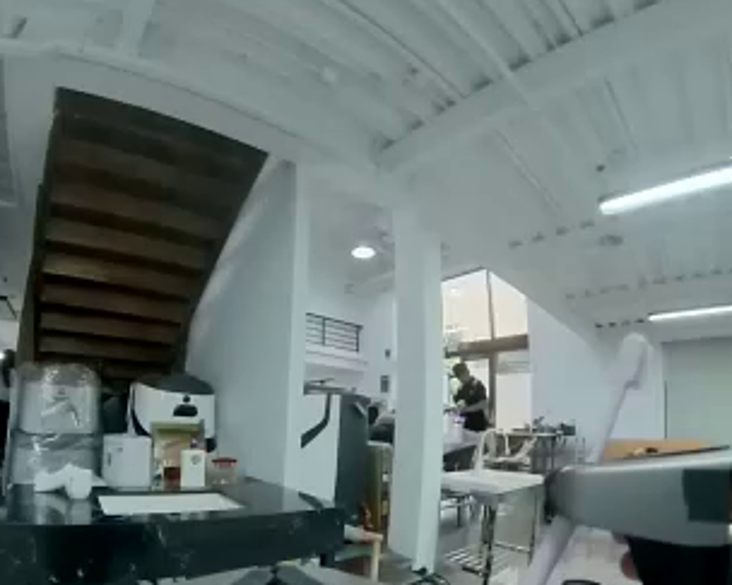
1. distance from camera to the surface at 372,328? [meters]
5.71 metres
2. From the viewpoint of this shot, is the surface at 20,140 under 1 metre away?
no
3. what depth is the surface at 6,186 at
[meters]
1.98 metres
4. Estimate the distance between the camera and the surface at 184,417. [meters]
1.89 metres
